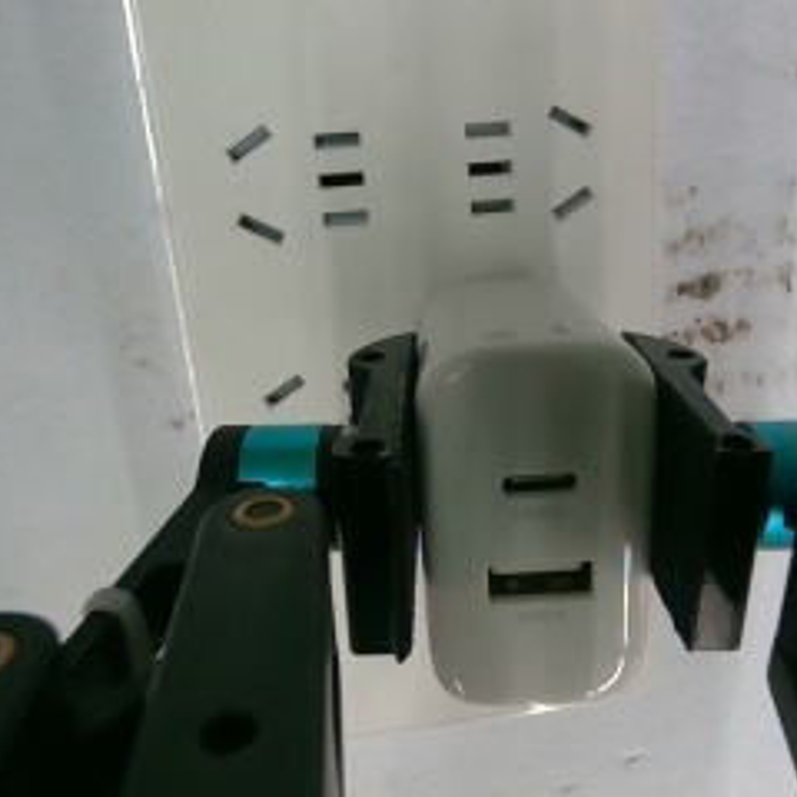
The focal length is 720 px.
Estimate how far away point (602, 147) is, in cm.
12.4
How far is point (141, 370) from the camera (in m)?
0.152
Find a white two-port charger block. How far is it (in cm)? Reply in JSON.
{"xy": [536, 400], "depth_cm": 8.1}
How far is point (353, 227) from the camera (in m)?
0.123
